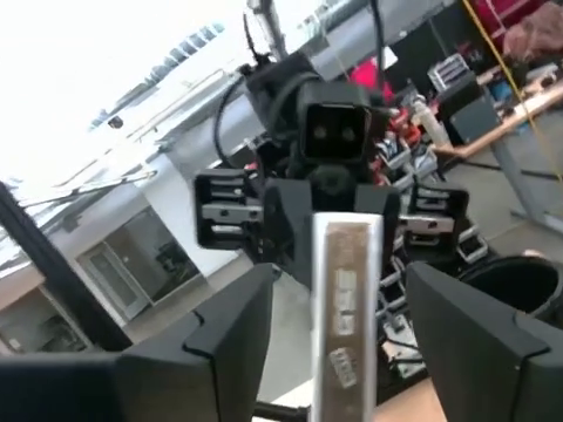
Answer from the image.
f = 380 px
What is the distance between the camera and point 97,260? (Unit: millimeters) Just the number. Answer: 4646
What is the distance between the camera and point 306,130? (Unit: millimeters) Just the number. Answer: 251
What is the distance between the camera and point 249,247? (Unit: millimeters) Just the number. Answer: 276
